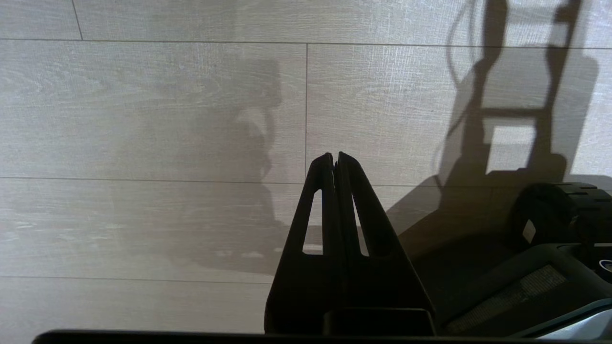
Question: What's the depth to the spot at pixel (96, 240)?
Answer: 527 mm

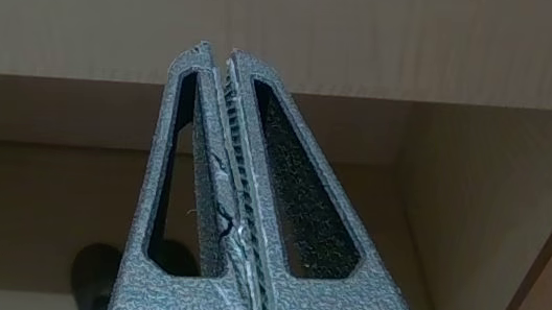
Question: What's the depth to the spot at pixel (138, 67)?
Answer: 710 mm

